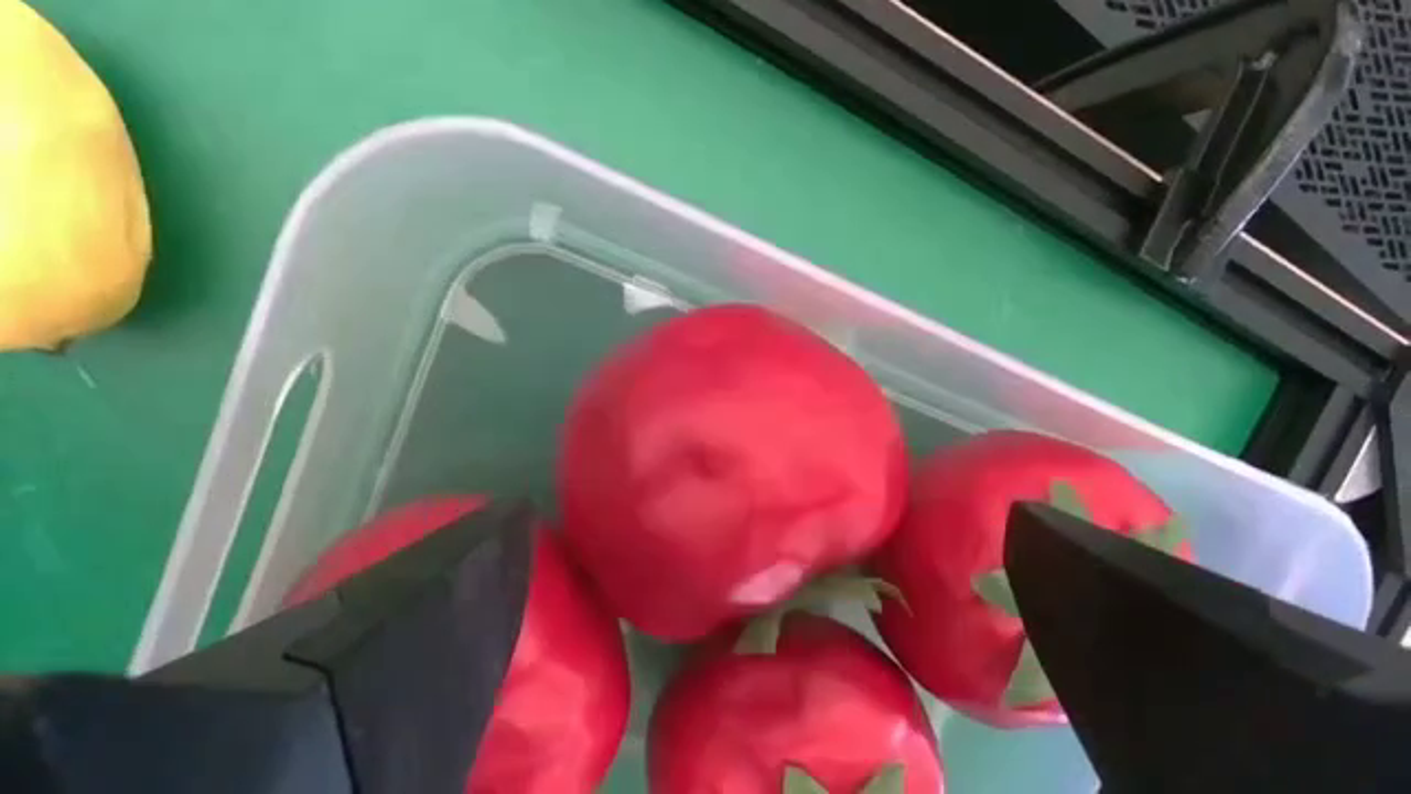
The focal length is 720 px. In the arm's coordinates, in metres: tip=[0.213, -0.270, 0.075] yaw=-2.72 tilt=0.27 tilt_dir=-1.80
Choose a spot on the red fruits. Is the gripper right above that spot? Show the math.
Red fruits: at (728, 477)
Going straight down, the gripper lands at: (761, 506)
Gap right in the picture ≈ -0.005 m
Gap up in the picture ≈ 0.004 m
Picture right, in the arm's axes = (cos(yaw), sin(yaw)) = (cos(-2.72), sin(-2.72)) = (-0.912, -0.409)
Picture up, in the arm's axes = (-sin(yaw), cos(yaw)) = (0.409, -0.912)
Move = gap right × picture right + gap up × picture up = -0.005 × (-0.912, -0.409) + 0.004 × (0.409, -0.912) = (0.006, -0.002) m
Target = tip + move = (0.213, -0.270) + (0.006, -0.002) = (0.219, -0.272) m
Length of the move = √(0.006² + (-0.002)²) = 0.006 m
Lined up (within 0.02 m)? 0.006 < 0.02, so yes
